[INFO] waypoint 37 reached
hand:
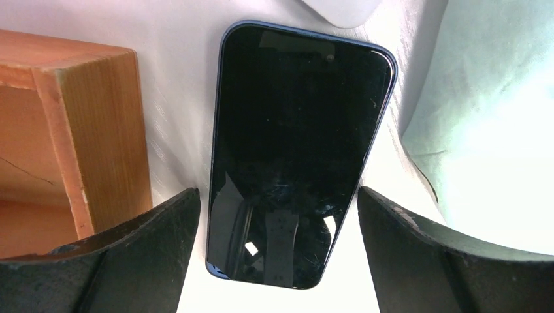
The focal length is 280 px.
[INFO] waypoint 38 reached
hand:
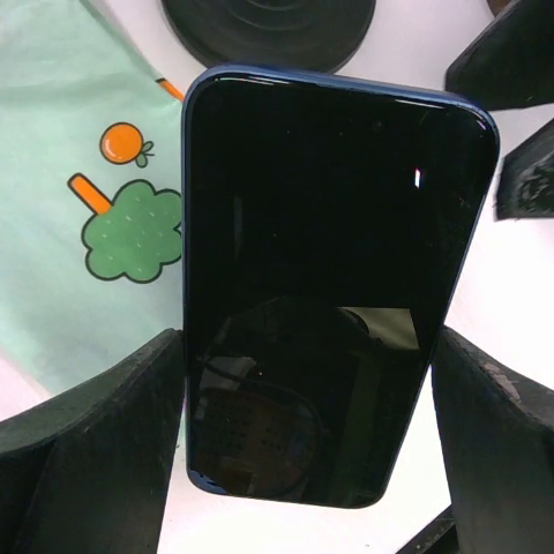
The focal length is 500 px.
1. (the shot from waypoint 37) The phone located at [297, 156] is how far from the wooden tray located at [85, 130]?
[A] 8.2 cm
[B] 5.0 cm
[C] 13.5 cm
[A]
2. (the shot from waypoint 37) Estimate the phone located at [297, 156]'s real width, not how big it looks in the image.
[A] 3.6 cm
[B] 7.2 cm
[B]
